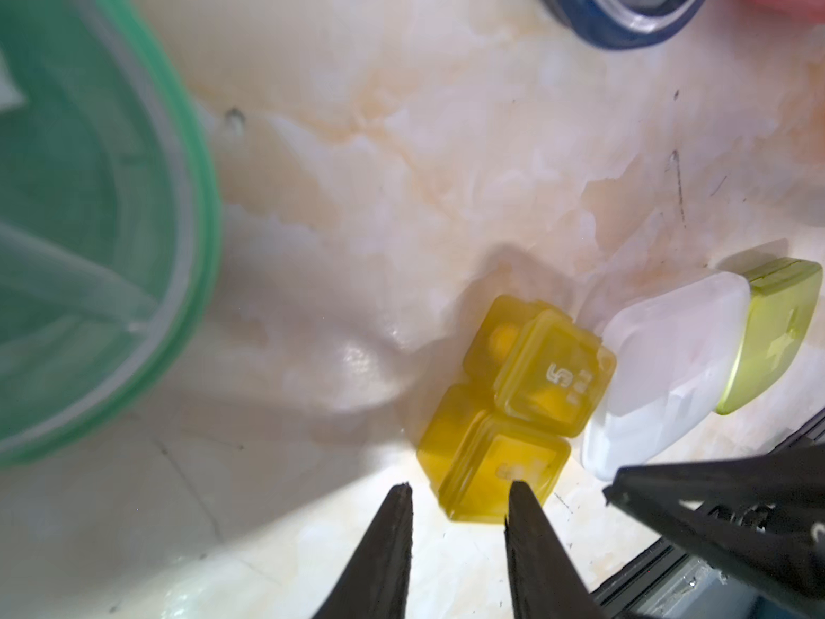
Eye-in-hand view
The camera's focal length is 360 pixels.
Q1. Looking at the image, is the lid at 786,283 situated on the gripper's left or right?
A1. right

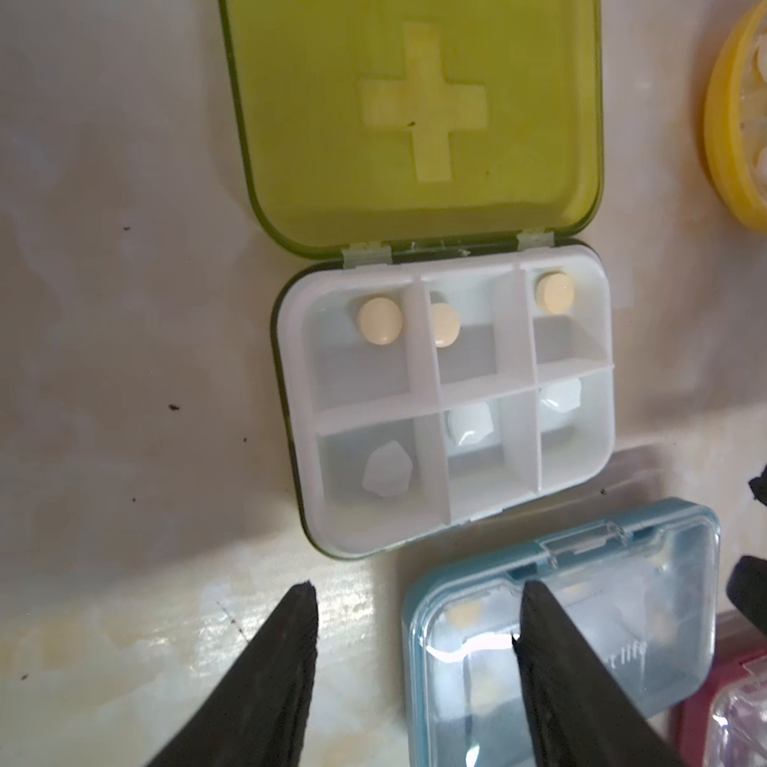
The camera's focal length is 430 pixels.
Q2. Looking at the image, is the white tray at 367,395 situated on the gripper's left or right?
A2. left

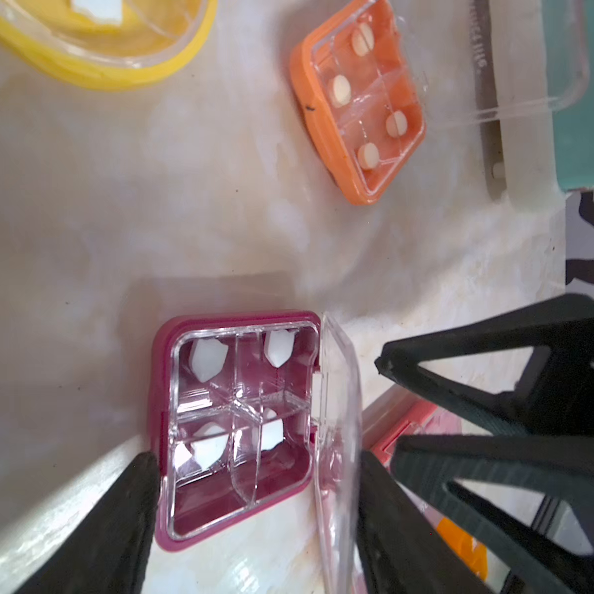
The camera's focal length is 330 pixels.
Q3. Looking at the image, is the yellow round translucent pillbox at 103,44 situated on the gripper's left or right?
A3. left

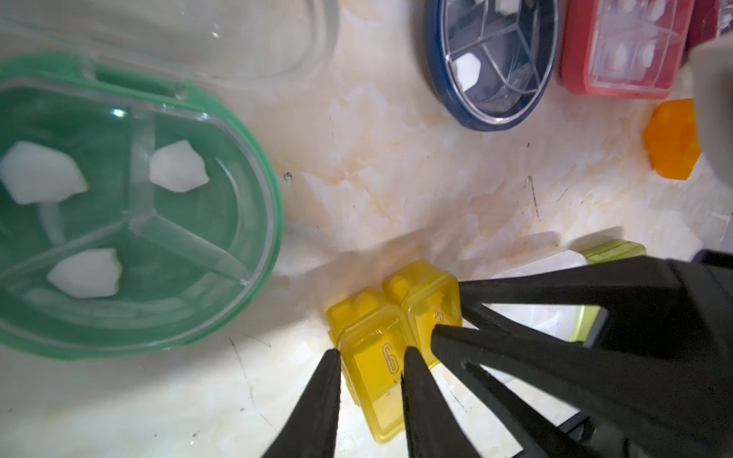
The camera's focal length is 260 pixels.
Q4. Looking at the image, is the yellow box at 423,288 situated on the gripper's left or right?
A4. right

